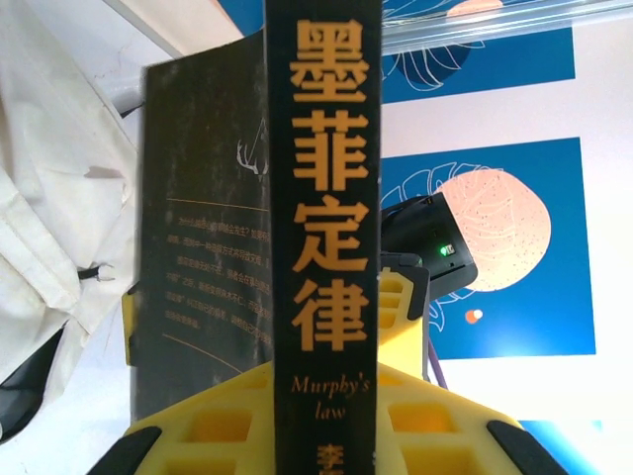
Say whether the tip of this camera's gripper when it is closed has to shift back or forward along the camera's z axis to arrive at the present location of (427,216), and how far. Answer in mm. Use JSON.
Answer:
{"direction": "forward", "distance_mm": 179}

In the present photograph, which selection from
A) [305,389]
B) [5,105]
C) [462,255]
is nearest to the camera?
[305,389]

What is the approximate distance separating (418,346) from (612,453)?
83.5cm

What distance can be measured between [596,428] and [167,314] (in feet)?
2.825

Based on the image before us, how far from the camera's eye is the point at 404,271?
0.186 m

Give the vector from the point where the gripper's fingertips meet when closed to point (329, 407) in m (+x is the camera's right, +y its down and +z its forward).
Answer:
(0.000, -0.012, -0.041)

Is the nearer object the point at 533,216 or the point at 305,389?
the point at 305,389

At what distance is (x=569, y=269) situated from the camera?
2.377ft

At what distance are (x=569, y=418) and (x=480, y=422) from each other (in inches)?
33.67

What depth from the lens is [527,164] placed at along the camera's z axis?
74.1cm

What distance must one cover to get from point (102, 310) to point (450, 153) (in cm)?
65.7

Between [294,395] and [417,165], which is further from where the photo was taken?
[417,165]

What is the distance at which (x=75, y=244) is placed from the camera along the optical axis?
418 mm

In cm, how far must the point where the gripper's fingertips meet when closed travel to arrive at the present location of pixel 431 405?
3.0

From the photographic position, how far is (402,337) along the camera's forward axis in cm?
14.9

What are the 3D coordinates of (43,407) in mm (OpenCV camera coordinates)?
(-264, 164, 370)

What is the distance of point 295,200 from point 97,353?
53.3cm

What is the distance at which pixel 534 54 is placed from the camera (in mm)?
736

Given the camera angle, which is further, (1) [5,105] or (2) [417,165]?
(2) [417,165]

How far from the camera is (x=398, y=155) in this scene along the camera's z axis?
2.603 feet

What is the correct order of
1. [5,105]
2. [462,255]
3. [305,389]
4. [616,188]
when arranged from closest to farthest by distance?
1. [305,389]
2. [462,255]
3. [5,105]
4. [616,188]

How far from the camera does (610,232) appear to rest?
0.711 m

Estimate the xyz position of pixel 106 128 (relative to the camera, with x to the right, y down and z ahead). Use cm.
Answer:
(-25.1, -13.0, 46.0)

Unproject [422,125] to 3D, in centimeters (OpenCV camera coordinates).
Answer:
(21.3, -22.5, 78.2)

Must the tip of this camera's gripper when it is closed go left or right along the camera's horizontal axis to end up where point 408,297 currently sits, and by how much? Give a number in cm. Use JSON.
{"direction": "right", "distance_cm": 3.8}

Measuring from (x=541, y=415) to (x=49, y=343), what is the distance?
0.810 metres

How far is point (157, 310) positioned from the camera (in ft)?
0.578
